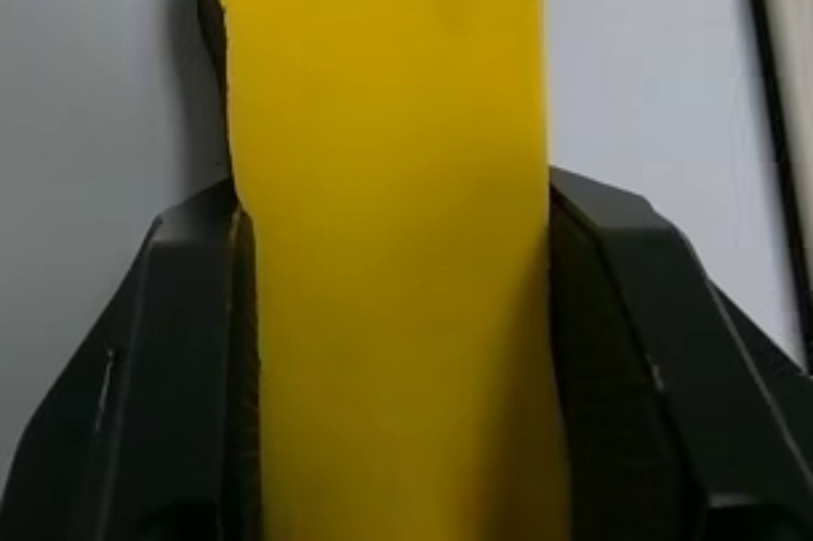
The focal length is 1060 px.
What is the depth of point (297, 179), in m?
0.088
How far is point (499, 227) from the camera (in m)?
0.088
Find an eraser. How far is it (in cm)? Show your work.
Location: (390, 227)
Edge pixels: (250, 220), (548, 211)
Apparent size = √((548 - 250)² + (220 - 211)²) = 298 px
Physical size ≈ 2.5 cm
Depth = focal length · physical size / apparent size = 1060 · 2.5 / 298 = 8.9 cm
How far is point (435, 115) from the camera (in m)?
0.089
